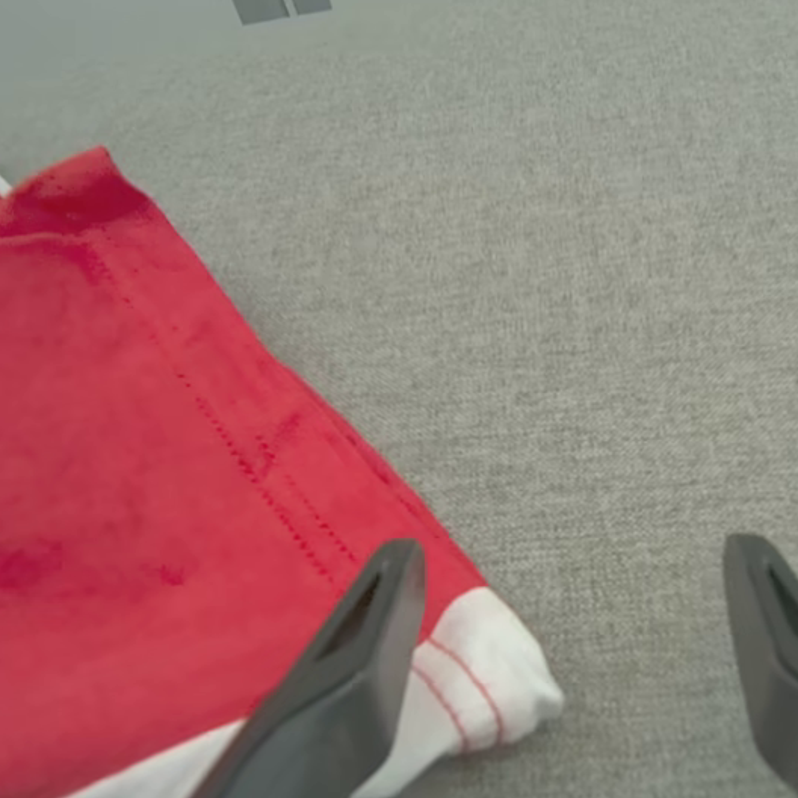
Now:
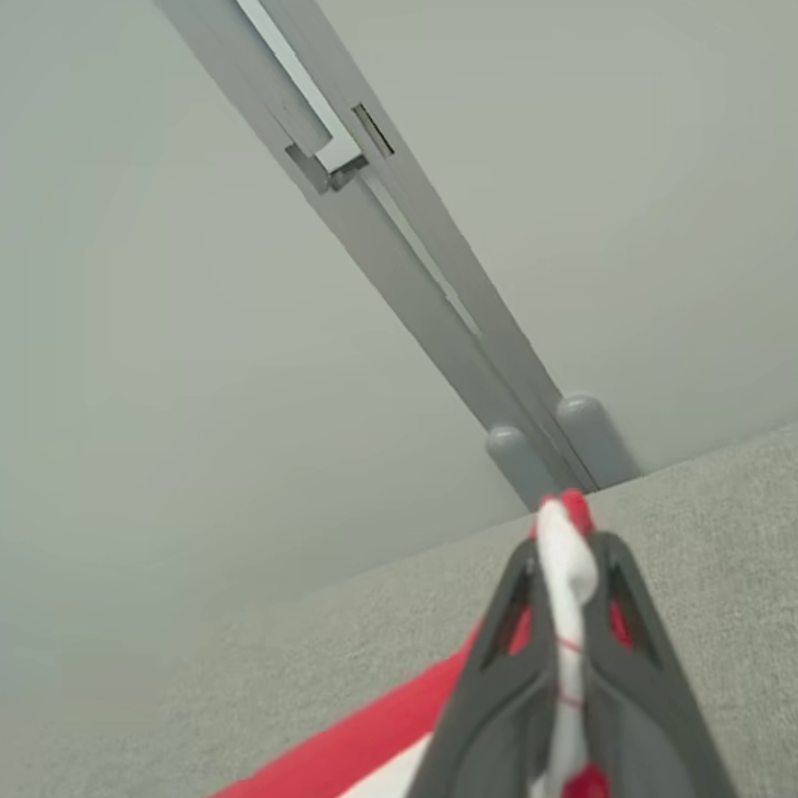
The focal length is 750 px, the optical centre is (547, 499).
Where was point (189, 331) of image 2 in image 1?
out of view
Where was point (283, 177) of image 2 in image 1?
out of view
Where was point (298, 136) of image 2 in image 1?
out of view
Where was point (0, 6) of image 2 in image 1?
out of view
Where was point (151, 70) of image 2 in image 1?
out of view
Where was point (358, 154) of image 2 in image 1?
out of view
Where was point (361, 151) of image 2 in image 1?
out of view
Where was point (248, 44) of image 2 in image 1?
out of view
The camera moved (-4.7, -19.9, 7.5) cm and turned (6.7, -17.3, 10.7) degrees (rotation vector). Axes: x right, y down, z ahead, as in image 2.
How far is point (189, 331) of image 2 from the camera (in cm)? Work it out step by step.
Match in image 1: out of view, so can't triangulate
Estimated depth ≈ 58.7 cm
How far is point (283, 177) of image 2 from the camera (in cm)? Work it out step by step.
Match in image 1: out of view, so can't triangulate
Estimated depth ≈ 50.0 cm
